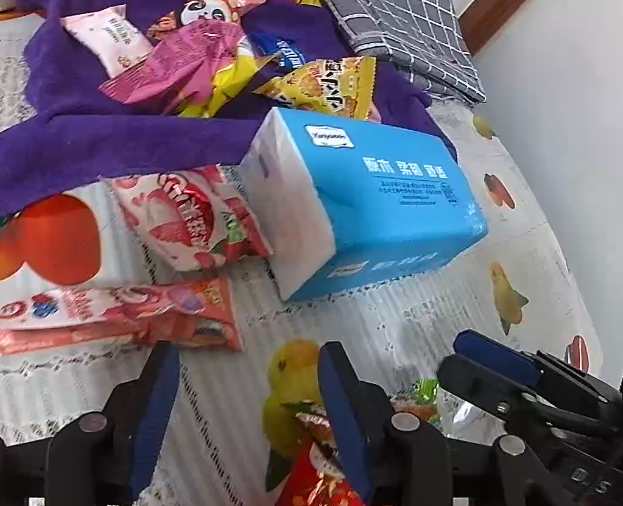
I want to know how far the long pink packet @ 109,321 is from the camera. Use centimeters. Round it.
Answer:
12 centimeters
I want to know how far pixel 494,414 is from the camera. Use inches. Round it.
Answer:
6 inches
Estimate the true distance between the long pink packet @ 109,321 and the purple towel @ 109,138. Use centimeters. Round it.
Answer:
9 centimeters
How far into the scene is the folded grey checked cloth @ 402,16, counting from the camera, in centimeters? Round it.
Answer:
45 centimeters
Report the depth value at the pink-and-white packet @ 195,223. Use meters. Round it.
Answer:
0.18 meters
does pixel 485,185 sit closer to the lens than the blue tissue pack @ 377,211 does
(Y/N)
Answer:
N
